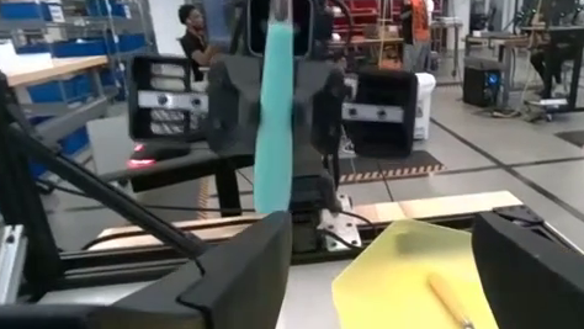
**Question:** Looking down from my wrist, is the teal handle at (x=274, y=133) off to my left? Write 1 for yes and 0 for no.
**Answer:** 1

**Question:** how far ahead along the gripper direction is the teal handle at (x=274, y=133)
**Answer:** Roughly 85 mm ahead of the tips.

